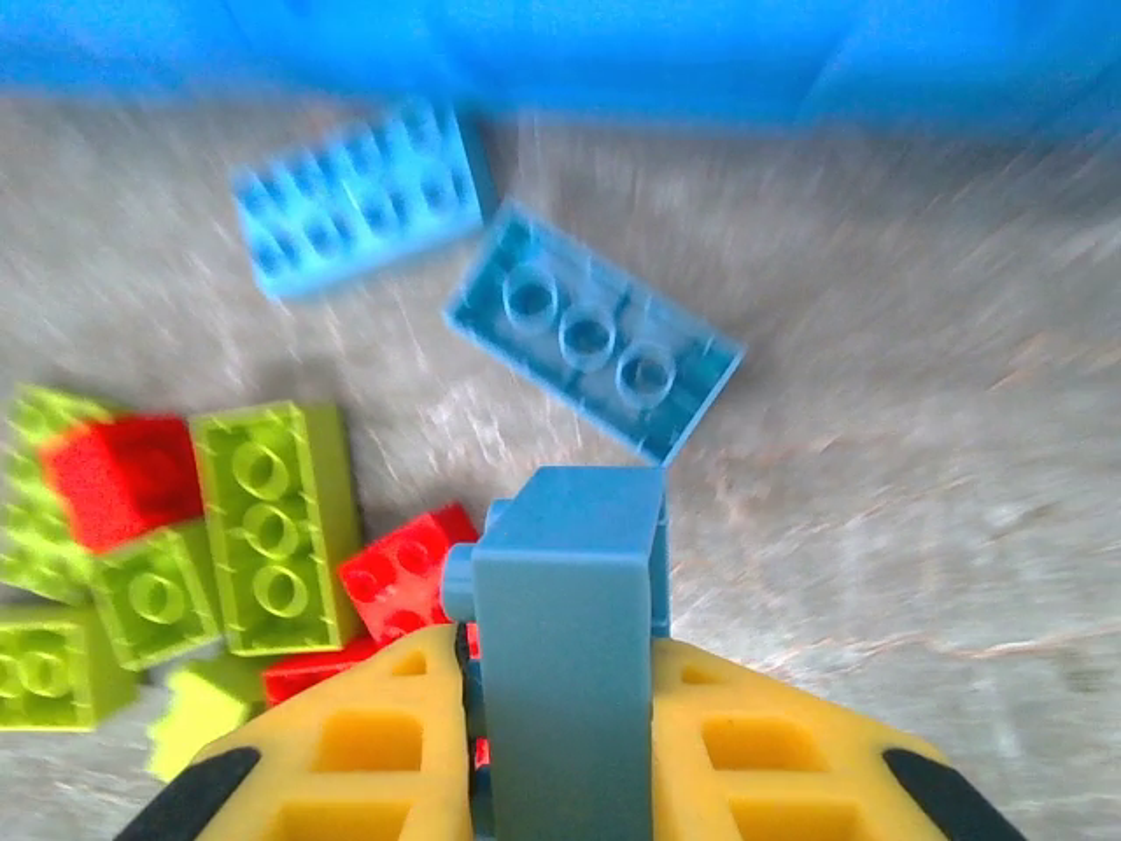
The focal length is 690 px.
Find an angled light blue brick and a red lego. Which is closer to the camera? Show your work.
Angled light blue brick: at (640, 367), depth: about 15.7 cm
Red lego: at (123, 473), depth: about 17.9 cm
Compare the depths: 15.7 < 17.9
Closer: angled light blue brick
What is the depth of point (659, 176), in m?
0.174
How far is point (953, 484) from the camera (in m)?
0.163
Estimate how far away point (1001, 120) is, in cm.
13.4
